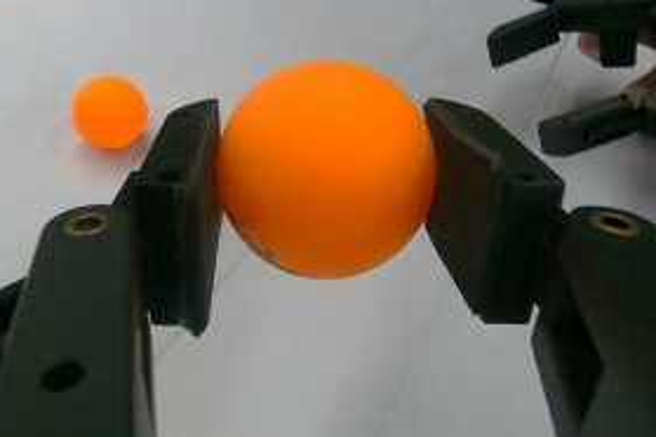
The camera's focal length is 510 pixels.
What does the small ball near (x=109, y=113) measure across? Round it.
0.04 meters
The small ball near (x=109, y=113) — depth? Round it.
0.26 meters
